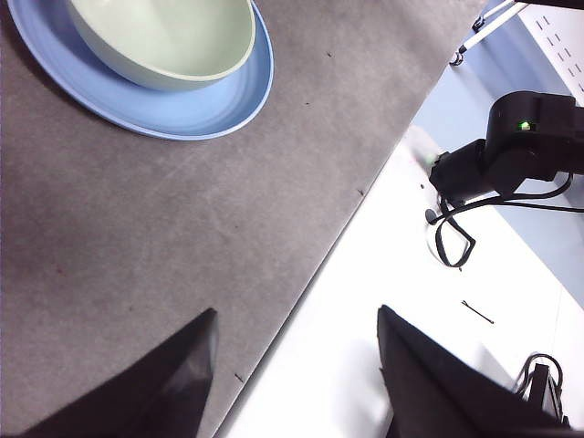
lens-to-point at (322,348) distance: 35.0 cm
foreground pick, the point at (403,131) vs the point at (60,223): The point at (60,223)
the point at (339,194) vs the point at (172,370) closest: The point at (172,370)
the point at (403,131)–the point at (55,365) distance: 41.8 cm
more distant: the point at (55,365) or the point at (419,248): The point at (419,248)
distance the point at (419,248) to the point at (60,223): 34.3 cm
